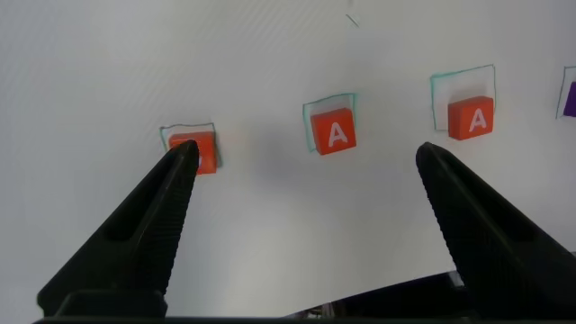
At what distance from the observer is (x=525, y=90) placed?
0.248 metres

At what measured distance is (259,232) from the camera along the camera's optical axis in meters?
0.258

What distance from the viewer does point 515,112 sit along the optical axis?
25.4cm

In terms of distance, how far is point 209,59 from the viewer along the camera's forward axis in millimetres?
205

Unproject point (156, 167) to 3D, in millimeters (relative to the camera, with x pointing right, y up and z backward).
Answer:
(-44, -2, -101)

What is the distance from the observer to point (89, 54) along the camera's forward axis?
19.4 centimetres

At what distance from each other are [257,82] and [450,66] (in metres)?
0.155

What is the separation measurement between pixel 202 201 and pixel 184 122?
0.066 m

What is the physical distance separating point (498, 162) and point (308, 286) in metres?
0.215

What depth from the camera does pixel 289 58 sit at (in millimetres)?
213

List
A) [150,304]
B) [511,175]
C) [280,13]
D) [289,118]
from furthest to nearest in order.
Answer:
[511,175] > [289,118] > [280,13] > [150,304]

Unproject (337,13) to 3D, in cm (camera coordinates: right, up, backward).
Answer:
(3.9, 10.5, -20.7)

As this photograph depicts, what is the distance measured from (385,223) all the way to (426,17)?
0.580 ft

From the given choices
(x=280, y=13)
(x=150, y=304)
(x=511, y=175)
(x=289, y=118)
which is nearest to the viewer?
(x=150, y=304)

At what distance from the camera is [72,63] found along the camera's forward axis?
0.637 ft

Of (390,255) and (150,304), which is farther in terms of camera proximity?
(390,255)

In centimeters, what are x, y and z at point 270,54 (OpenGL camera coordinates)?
(-0.9, 7.7, -21.0)

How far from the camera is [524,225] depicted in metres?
0.080

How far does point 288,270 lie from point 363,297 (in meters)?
0.091

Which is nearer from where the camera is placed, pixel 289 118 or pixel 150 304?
pixel 150 304

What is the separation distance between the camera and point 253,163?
0.236 metres

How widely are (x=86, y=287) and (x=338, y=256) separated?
24.4 cm

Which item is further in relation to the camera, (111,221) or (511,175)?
(511,175)
